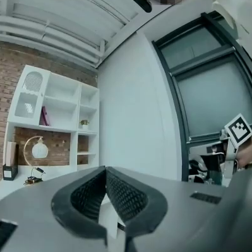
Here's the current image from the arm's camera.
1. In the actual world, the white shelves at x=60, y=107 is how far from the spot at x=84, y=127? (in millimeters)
Approx. 408mm.
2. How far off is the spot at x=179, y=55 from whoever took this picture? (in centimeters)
Approx. 114.7cm.
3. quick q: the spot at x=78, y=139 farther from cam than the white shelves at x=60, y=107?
Yes.
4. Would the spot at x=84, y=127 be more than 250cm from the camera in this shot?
No.
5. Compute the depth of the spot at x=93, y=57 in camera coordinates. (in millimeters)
Approx. 1315mm.
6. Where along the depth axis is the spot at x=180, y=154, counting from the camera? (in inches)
Approx. 34.9in.
